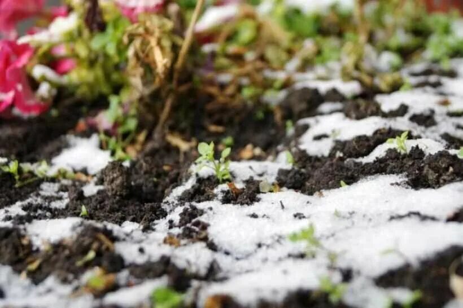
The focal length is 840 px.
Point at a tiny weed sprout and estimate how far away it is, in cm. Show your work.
Position in the image: (213, 162)
Opposite edges: (198, 144), (231, 178)
Apparent size = √((231 - 198)² + (178 - 144)²) = 47 px
Actual size ≈ 2.8 cm
Distance from the camera = focal length × actual size / apparent size = 840 × 2.8 / 47 = 50.0 cm
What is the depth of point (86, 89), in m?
0.607
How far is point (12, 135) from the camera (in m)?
0.564
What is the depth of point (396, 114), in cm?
55.3
